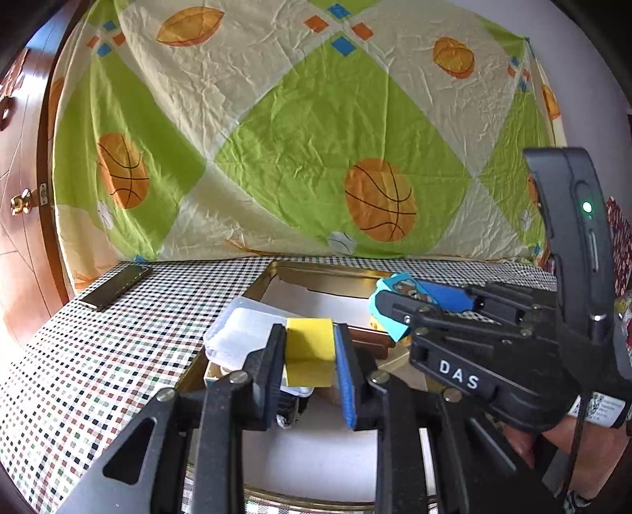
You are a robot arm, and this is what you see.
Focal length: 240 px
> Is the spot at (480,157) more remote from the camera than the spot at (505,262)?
No.
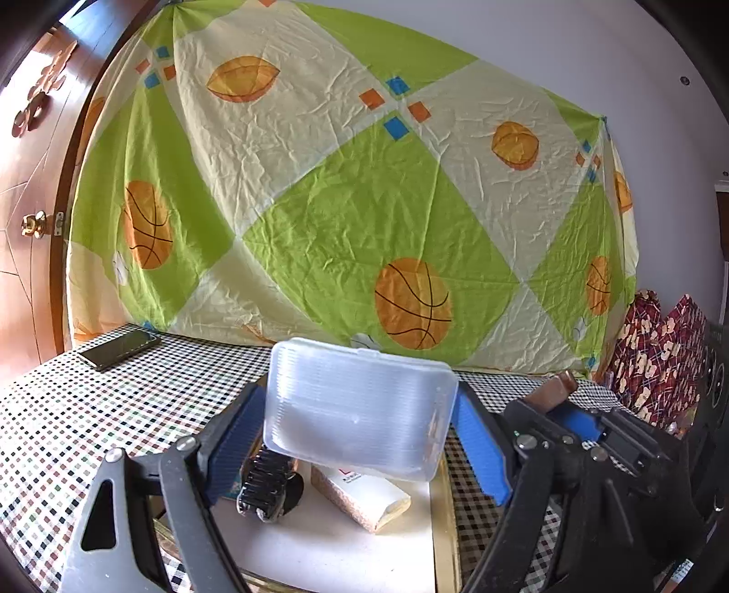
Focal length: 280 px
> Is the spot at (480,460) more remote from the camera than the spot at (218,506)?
No.
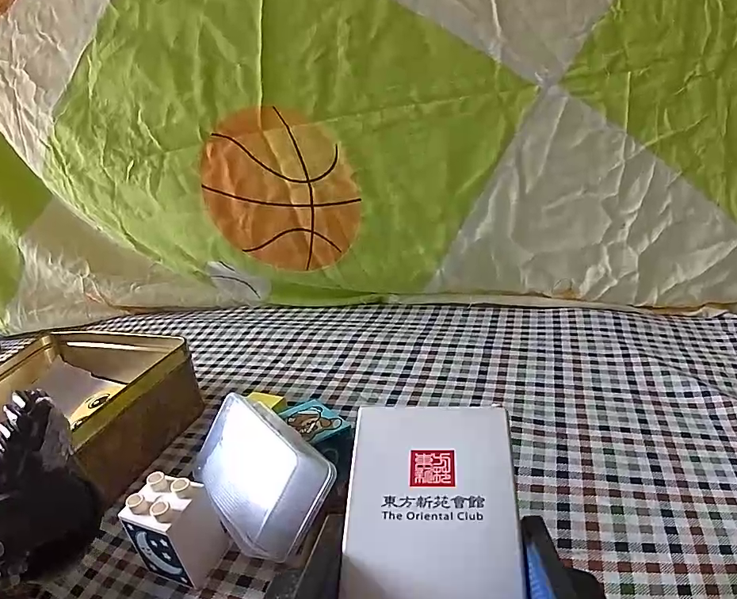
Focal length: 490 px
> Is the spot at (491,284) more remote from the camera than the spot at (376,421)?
Yes.
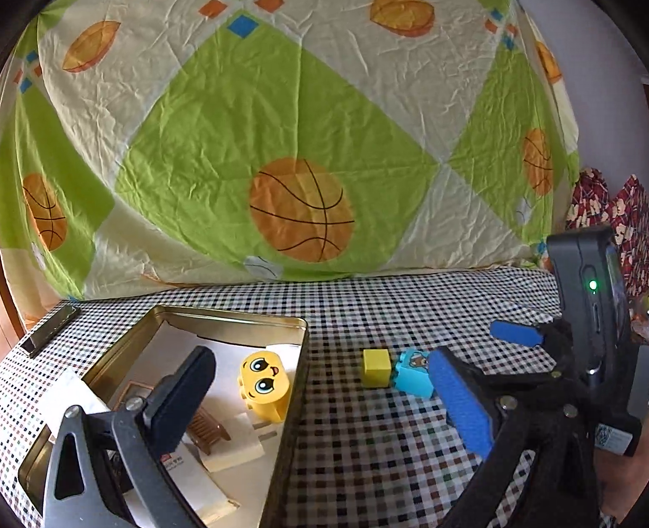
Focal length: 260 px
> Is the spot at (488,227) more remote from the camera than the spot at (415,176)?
Yes.
